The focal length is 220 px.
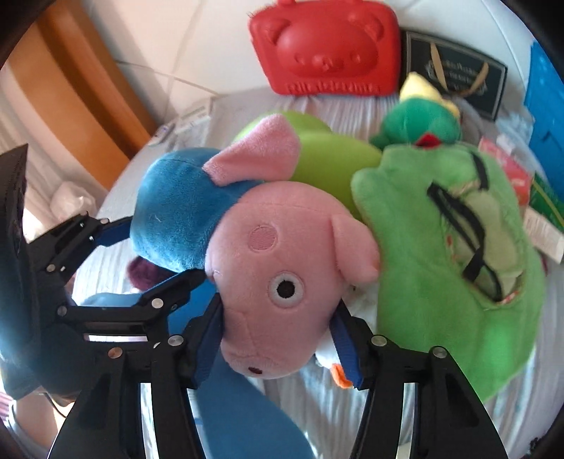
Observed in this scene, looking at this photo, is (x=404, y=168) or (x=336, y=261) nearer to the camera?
(x=336, y=261)

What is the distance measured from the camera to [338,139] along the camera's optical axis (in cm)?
17.4

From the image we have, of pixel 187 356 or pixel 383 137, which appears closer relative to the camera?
pixel 187 356

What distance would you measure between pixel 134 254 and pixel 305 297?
34.4 centimetres

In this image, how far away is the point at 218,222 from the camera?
114 millimetres

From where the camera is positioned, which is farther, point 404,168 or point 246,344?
point 404,168

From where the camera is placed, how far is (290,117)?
214mm

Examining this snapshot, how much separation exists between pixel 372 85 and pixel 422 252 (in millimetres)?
408

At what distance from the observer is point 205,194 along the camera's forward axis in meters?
0.115

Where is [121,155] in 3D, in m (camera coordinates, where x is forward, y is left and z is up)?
(0.578, 0.554, 0.303)

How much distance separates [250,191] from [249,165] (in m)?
0.015

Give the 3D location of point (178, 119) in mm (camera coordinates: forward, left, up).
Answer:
(522, 293, 359)

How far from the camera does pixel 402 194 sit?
12.4 centimetres

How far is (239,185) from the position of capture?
0.392ft

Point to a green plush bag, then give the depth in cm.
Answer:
(458, 254), 9.9 cm

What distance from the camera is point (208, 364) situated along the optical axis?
3.03 inches

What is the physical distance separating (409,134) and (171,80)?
0.682m

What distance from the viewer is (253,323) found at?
0.312 ft
